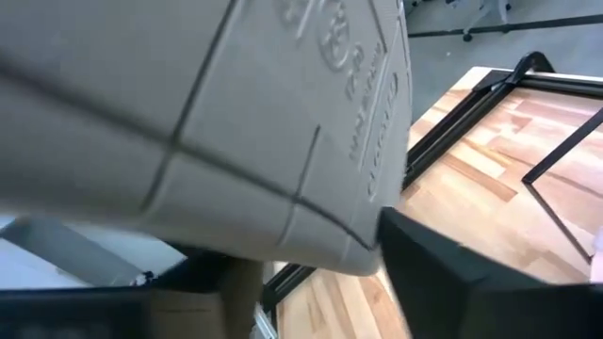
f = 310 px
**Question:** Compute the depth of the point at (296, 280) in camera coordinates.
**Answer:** 752 millimeters

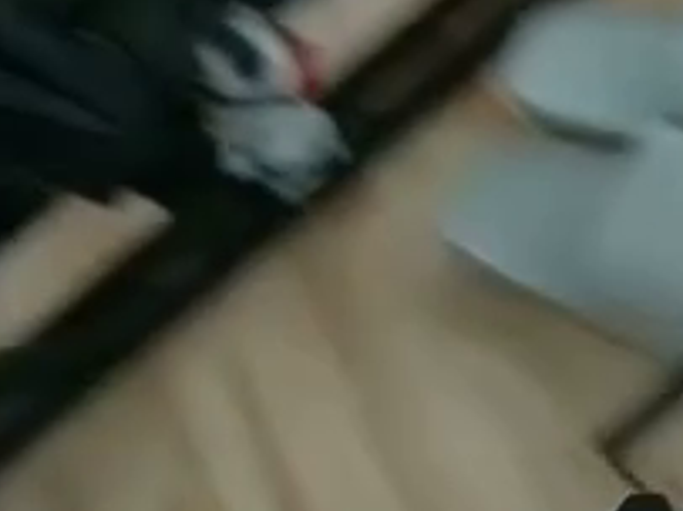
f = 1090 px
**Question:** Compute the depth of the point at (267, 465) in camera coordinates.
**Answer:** 642 millimeters

